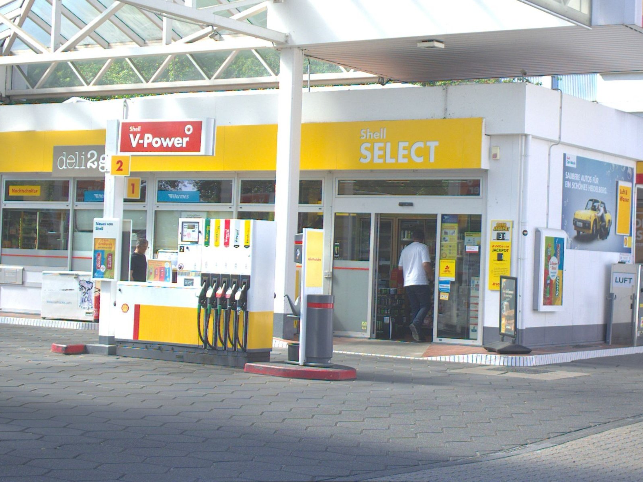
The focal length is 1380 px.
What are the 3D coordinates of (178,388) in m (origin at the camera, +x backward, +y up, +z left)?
(-15.02, -1.60, 1.56)

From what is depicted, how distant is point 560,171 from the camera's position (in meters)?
22.6

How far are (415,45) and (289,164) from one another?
2884mm

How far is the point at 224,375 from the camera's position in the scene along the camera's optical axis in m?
16.8

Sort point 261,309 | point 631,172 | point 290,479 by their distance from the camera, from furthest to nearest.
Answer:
point 631,172
point 261,309
point 290,479

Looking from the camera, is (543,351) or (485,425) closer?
(485,425)

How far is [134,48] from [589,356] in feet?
32.5

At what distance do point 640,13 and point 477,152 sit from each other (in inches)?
140

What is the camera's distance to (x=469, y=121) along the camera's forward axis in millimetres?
21981

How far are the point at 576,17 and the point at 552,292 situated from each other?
4.96 metres

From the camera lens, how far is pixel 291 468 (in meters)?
9.96

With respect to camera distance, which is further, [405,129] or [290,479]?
[405,129]

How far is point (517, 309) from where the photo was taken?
21.3m

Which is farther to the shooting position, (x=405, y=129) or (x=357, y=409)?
(x=405, y=129)

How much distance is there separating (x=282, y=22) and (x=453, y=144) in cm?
360

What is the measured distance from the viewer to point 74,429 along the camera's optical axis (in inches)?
447

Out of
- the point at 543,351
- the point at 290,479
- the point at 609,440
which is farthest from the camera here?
the point at 543,351

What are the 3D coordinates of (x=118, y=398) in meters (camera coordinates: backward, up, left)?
(-13.83, -1.57, 2.04)

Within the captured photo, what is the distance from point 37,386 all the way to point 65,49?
12836 mm

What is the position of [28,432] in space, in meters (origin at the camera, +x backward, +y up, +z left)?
(-11.01, -1.52, 2.34)

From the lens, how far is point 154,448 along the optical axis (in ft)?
34.9

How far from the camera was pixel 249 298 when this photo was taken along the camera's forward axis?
58.8 feet

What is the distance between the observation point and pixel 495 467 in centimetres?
1051
